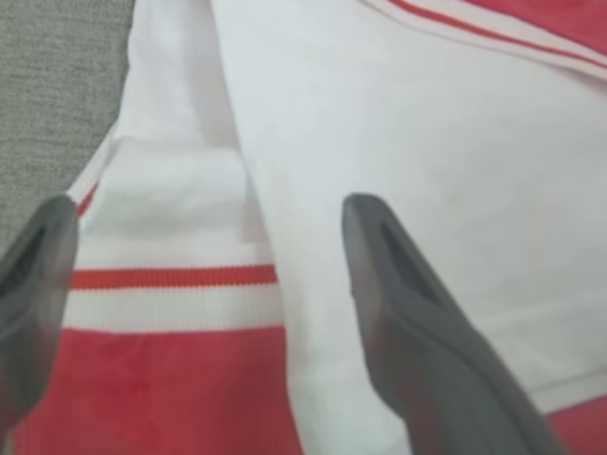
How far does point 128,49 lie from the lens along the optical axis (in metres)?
0.166

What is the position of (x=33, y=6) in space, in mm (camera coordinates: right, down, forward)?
(-75, -62, 172)

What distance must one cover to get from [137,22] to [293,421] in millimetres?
109

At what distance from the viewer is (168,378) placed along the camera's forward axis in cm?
12.8

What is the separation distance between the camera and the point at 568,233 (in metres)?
0.172

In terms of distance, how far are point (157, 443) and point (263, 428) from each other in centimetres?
2.1

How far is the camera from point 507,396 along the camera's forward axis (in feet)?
0.244

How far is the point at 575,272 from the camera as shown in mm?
168

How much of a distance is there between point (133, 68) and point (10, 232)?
0.053 m

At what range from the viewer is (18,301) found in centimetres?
7.8

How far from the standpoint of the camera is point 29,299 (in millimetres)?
79

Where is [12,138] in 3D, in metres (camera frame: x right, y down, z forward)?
(-0.069, -0.021, 0.147)

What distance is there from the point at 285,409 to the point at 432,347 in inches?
2.44

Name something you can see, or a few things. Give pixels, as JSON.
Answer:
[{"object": "white side panel", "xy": [487, 197]}]

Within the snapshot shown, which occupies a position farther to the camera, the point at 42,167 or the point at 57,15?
the point at 57,15

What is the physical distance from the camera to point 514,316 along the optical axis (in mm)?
158
